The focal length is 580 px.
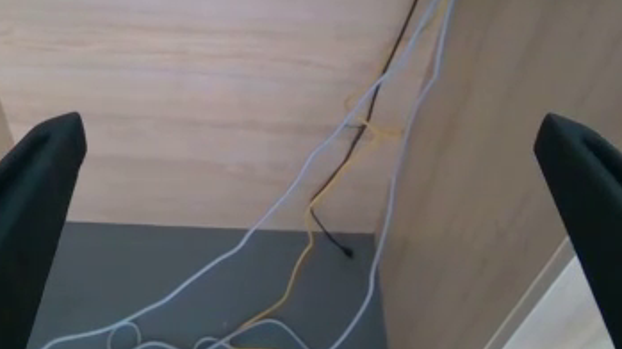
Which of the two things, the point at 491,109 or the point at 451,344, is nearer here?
the point at 491,109

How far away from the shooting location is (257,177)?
123.8 centimetres

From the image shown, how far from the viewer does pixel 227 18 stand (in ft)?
3.114

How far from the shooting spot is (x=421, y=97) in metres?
1.062

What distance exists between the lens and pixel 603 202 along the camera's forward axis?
0.112m

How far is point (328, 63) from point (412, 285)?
41.6 centimetres

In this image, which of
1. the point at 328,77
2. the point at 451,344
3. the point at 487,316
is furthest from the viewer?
the point at 328,77

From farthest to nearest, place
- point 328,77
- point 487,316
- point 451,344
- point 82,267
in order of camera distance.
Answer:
point 82,267
point 328,77
point 451,344
point 487,316

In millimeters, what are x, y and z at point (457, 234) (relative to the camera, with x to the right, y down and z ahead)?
(209, 87, 880)

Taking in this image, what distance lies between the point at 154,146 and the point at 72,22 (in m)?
0.301

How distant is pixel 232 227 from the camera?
4.449 ft

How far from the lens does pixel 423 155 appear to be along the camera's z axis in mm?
1045

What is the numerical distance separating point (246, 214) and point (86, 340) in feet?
1.357

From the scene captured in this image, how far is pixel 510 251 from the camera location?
0.716m

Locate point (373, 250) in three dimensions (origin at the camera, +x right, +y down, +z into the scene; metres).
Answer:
(0.138, 0.170, 1.350)

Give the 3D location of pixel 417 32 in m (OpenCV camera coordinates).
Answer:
(0.172, -0.226, 0.975)

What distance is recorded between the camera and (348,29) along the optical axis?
97.3 cm

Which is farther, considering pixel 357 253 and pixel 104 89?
pixel 357 253

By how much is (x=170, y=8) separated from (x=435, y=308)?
63.2 centimetres

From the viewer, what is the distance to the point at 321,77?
1.046m

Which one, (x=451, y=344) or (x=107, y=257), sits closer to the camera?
(x=451, y=344)

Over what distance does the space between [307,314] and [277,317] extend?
63mm

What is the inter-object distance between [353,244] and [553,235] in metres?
0.754
